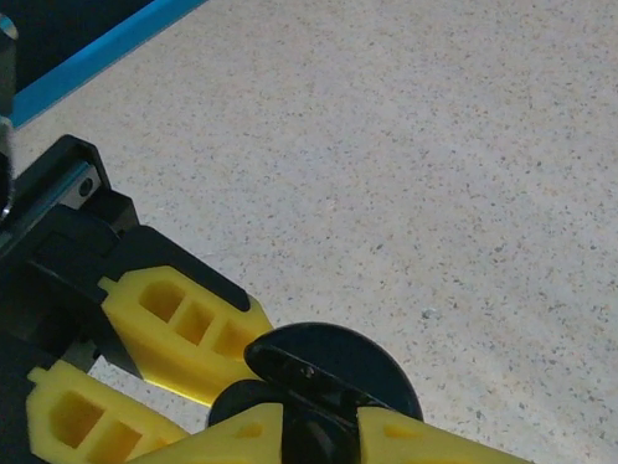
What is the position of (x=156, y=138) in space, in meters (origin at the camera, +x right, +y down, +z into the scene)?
(-0.150, -0.092, 0.485)

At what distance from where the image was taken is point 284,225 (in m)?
0.398

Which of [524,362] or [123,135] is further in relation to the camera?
[123,135]

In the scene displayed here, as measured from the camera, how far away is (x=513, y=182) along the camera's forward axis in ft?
1.228

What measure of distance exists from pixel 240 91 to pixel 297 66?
0.206ft

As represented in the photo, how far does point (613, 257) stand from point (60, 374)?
1.127 feet

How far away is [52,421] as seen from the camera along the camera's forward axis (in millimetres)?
106

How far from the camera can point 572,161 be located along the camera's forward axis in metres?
0.373

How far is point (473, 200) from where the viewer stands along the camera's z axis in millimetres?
374

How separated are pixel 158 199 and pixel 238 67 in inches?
6.78

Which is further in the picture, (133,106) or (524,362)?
(133,106)

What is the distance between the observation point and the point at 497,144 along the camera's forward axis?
39.6 centimetres

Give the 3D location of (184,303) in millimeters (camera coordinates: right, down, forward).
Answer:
(-33, 19, 130)

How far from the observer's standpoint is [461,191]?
0.380m

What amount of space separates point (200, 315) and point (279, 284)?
0.781 ft

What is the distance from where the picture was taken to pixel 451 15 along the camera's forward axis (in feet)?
1.608
